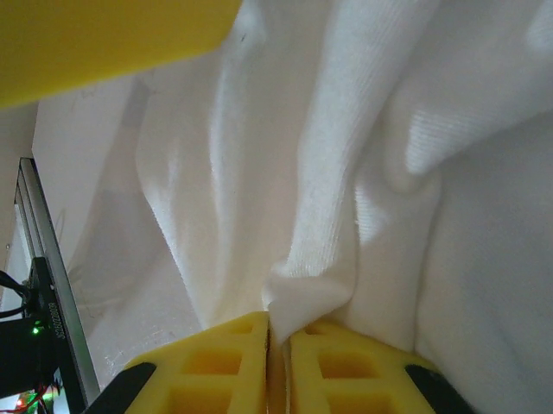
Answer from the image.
* **camera range gap point 314,131 over point 526,316 (cm):** 3.1
* **sensor-to-t-shirt located at 346,172 distance (cm):** 8.1
* **real distance the t-shirt located at 346,172 to point 72,185 (cm):** 28.2
* **line length point 526,316 to point 465,304 (cm):** 1.0
